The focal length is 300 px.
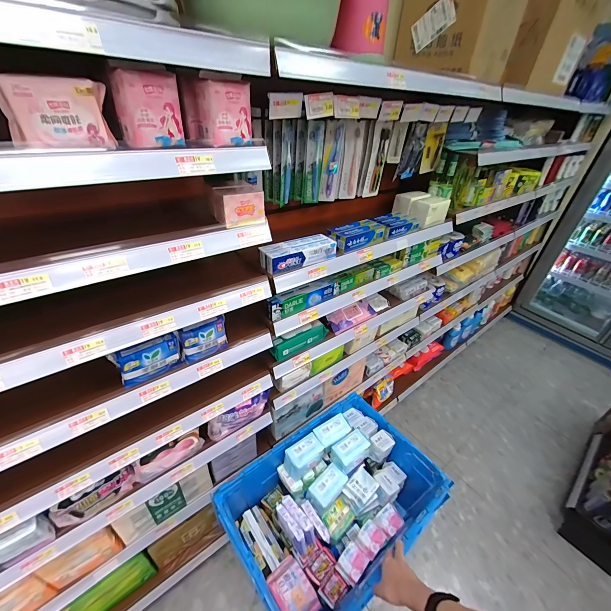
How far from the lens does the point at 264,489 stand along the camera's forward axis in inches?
39.04

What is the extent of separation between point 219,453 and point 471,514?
131.7 cm

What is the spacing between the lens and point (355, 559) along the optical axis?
33.14 inches

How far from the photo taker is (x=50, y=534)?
72.8cm

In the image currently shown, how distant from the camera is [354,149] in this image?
0.895 metres

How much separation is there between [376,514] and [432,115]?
4.084 ft

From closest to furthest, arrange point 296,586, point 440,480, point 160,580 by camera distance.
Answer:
point 296,586, point 440,480, point 160,580

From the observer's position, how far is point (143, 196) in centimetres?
72.0

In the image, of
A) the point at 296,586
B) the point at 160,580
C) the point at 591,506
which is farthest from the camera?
the point at 591,506

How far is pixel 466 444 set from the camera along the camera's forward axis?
1765 mm

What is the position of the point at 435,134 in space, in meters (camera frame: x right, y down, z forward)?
(0.490, -0.642, 1.114)

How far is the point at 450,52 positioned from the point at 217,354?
3.609 feet

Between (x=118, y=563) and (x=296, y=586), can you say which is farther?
(x=118, y=563)

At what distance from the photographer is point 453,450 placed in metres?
1.735

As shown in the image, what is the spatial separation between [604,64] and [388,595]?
2.933m

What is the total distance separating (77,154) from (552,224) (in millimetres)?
2821

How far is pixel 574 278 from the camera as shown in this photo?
218.3cm

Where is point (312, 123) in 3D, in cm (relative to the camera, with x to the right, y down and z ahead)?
(1.9, -45.6, 74.4)

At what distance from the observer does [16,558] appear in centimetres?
70.4

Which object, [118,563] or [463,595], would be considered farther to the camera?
[463,595]

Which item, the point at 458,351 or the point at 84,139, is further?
the point at 458,351

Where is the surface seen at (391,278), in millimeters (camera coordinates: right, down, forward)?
(333, -105, 1143)

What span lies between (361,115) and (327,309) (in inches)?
21.94
